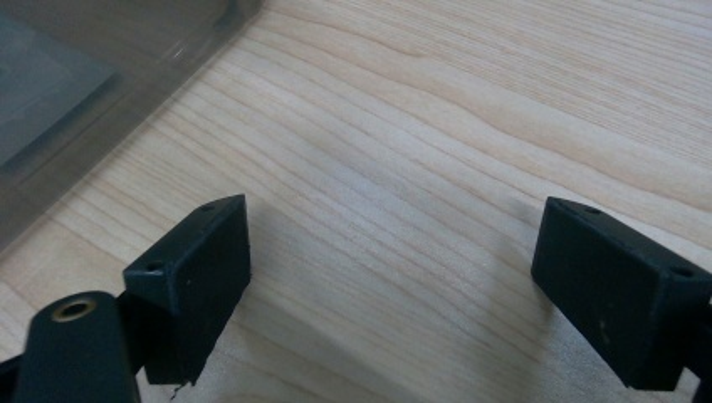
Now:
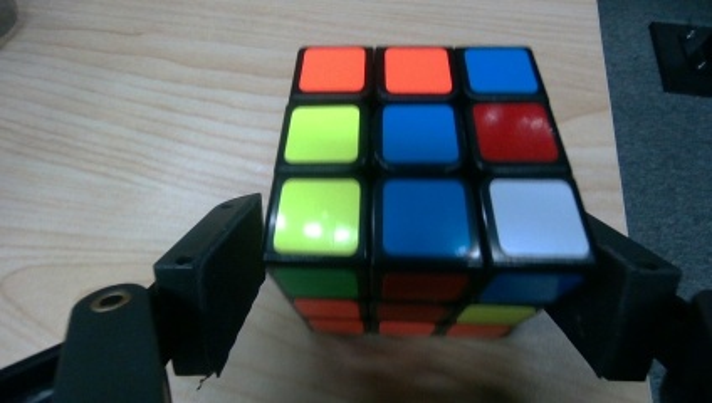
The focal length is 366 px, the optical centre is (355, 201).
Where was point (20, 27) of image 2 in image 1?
[265, 9]
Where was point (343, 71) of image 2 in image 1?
out of view
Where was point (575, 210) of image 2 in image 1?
moved
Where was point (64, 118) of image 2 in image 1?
[332, 168]
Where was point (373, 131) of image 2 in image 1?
moved
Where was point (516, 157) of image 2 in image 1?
moved
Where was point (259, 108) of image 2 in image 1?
hidden
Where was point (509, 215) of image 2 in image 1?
out of view
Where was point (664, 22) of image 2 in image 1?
out of view
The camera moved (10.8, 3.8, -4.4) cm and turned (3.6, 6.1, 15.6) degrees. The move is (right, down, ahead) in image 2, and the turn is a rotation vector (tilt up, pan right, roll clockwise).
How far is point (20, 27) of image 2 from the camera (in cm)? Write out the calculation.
In image 1: (265, 9)
Lens distortion: small
With the camera's turn undone = (265, 9) rotated by (-3.6, -6.1, -15.6) degrees = (180, 67)
Disparity in x = 180 - 20 = 160 px
Pixels from centre = 180 - 355 = -175 px
Depth = (focal length × move right - pixels from centre × move ahead) / disparity = (366 × 10.8 - (-175) × (-4.4)) / 160 = (3952.8 - 770) / 160 = 3182.8 / 160 = 19.9 cm
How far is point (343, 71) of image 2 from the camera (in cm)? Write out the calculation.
In image 1: out of view, so can't triangulate
Depth by eye ≈ 7.3 cm
